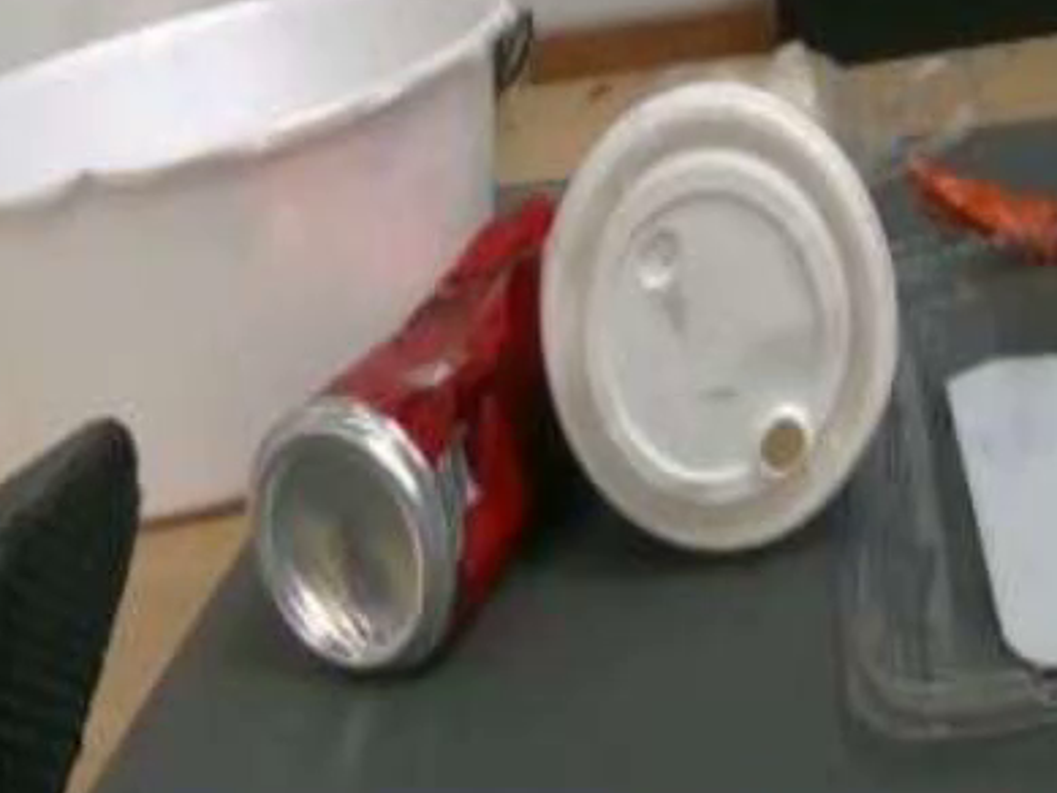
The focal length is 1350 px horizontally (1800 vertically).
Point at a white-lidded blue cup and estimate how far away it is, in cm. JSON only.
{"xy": [718, 313], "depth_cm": 33.0}
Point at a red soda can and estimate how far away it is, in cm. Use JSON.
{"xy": [417, 452], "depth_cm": 31.2}
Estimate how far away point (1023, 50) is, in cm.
70.9
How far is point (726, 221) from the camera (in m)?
0.328
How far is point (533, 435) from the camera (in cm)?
37.3
